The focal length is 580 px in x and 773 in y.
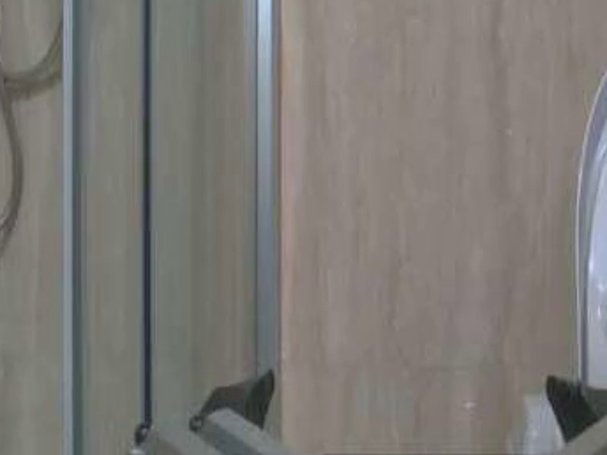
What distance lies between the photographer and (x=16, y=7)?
104.5 centimetres

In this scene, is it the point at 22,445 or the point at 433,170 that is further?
the point at 22,445

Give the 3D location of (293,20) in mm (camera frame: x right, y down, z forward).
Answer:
(-14, -256, 947)

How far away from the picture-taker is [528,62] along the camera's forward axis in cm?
85.6

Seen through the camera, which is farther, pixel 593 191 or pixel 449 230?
pixel 449 230

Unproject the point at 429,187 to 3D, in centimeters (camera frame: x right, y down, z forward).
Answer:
(20.0, -4.8, 89.1)

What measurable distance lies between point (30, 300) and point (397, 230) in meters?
0.622

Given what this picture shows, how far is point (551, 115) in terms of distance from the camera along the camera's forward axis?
845 millimetres

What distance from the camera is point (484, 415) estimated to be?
85.3 cm

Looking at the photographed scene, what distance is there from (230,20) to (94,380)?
47.6 cm

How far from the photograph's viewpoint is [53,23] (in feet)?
3.363

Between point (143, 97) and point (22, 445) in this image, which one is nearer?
point (143, 97)

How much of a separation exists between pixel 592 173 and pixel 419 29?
1.316 ft

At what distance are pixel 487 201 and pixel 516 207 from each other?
0.145ft

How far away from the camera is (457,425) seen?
0.861m

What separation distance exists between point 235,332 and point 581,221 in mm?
500

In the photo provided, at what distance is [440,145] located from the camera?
888 mm

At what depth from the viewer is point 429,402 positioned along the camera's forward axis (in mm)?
873

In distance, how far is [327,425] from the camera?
909mm

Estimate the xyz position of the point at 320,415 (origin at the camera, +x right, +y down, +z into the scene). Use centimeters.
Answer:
(2.8, 22.0, 91.3)

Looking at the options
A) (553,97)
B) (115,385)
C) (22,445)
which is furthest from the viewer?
(22,445)

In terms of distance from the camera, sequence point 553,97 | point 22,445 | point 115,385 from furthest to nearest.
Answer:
point 22,445 > point 553,97 > point 115,385

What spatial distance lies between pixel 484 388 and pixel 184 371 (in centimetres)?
45.1
